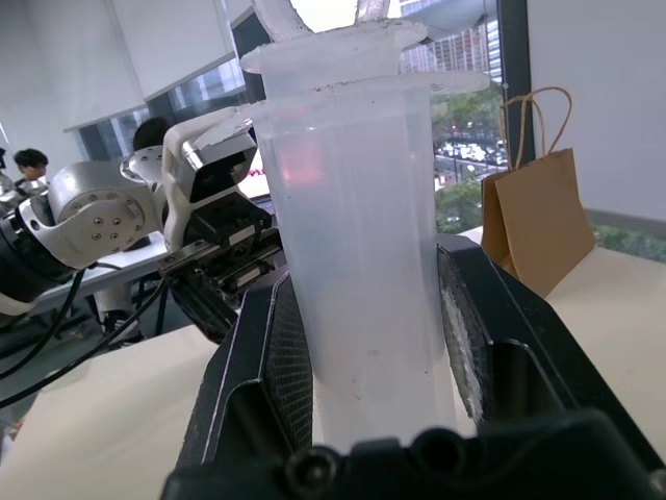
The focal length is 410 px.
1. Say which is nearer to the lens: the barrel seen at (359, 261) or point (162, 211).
The barrel seen at (359, 261), by the look of it.
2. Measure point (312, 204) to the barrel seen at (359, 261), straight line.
Around 1.5 cm.
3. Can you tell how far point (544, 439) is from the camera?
About 5.5 cm from the camera.
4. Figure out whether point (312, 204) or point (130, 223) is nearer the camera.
Should be point (312, 204).
